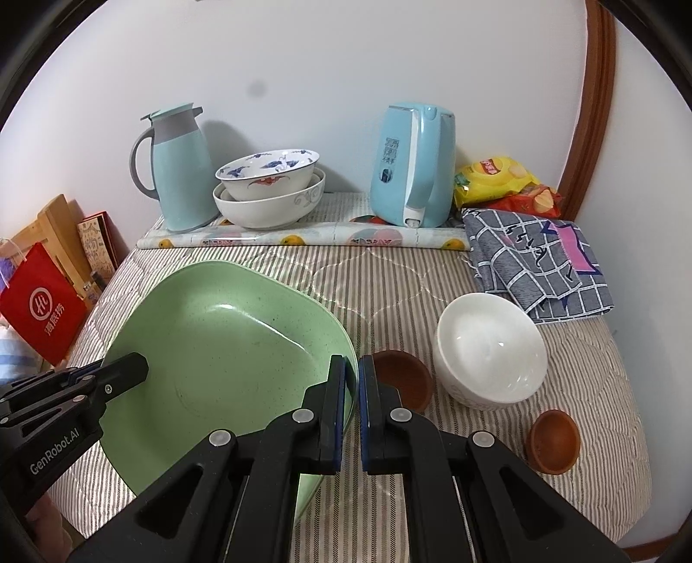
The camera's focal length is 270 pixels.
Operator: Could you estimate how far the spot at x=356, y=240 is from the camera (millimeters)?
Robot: Approximately 385 mm.
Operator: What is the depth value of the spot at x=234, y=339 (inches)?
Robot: Depth: 5.8 in.
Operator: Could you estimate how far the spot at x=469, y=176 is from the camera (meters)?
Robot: 0.428 m, roughly.
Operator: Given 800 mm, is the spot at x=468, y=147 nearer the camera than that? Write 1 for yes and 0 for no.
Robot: 1
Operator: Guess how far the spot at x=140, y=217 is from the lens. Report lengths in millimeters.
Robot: About 543 mm.
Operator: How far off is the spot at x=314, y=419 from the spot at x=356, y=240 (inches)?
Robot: Around 13.1 in.
